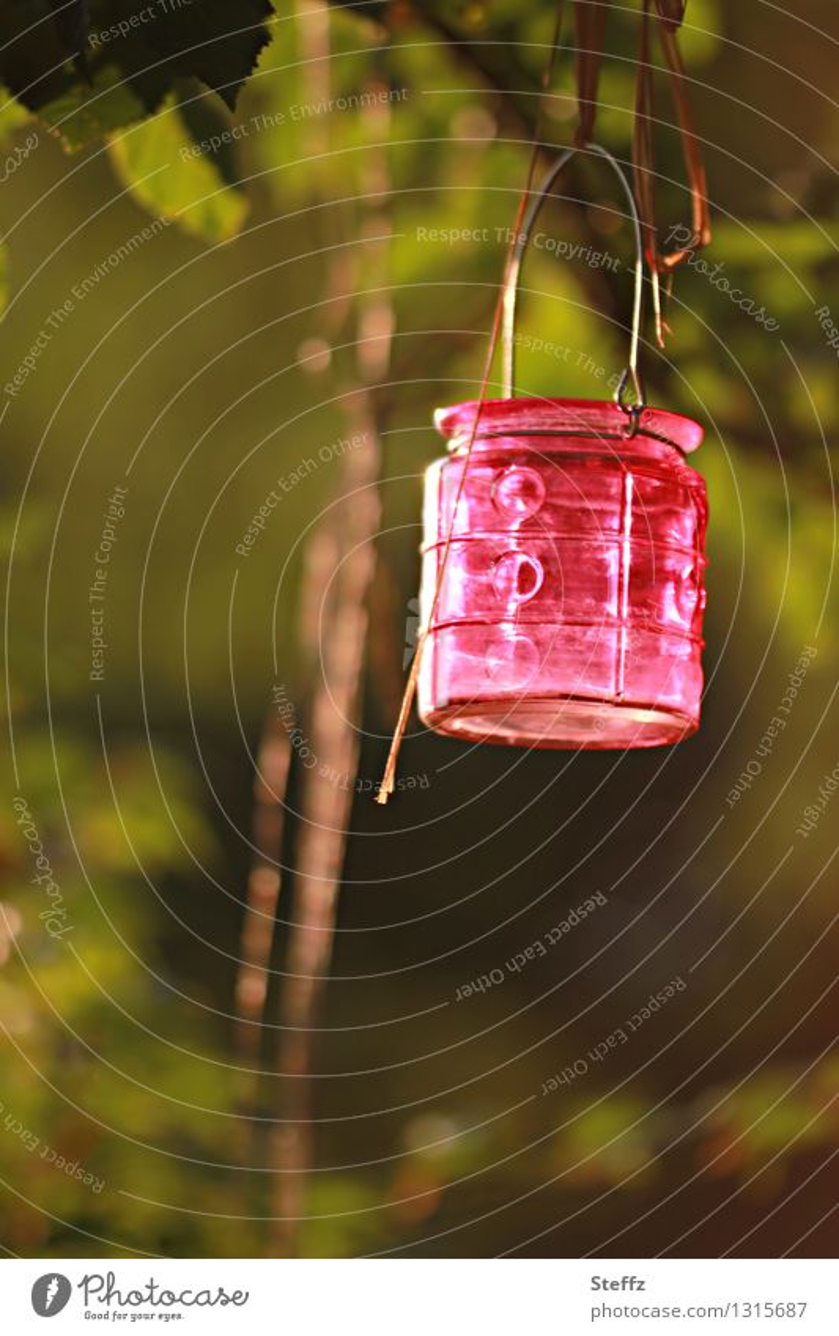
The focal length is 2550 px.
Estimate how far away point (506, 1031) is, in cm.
115.7
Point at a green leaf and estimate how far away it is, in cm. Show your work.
Location: (178, 177)
Opposite edges: (125, 131), (236, 232)
Span in pixels = √((236 - 125)² + (232 - 131)²) = 150 px
Real span ≈ 4.7 cm
Depth = focal length × real span / span in pixels = 2550 × 4.7 / 150 = 79.9 cm
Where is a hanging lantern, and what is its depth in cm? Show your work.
Location: (565, 560)
Opposite edges: (556, 745), (575, 150)
Span in pixels = √((575 - 556)² + (745 - 150)²) = 595 px
Real span ≈ 15.1 cm
Depth = focal length × real span / span in pixels = 2550 × 15.1 / 595 = 64.7 cm
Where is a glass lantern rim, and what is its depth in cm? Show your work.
Location: (567, 422)
Opposite edges: (435, 413), (702, 428)
Span in pixels = √((702 - 435)² + (428 - 413)²) = 267 px
Real span ≈ 6.8 cm
Depth = focal length × real span / span in pixels = 2550 × 6.8 / 267 = 64.9 cm
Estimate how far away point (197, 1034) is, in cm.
107.2
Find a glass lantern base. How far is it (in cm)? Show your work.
Location: (562, 724)
Opposite edges: (424, 718), (694, 727)
Span in pixels = √((694 - 424)² + (727 - 718)²) = 270 px
Real span ≈ 7.3 cm
Depth = focal length × real span / span in pixels = 2550 × 7.3 / 270 = 68.9 cm
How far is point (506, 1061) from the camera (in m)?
1.141
